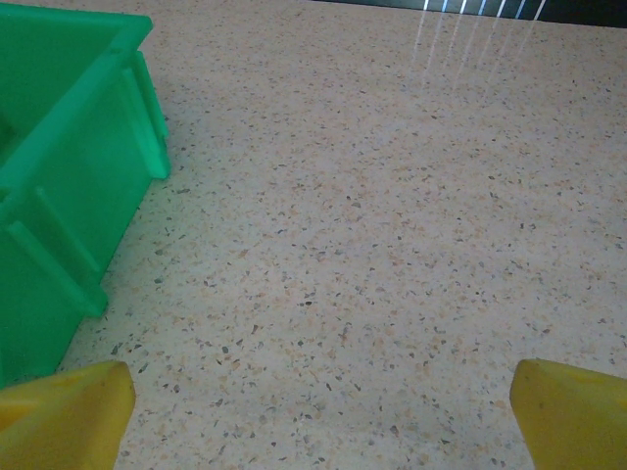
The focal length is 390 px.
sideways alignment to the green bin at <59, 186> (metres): left: 0.096
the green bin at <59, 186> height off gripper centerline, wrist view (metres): up: 0.027
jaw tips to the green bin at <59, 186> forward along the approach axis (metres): 0.066
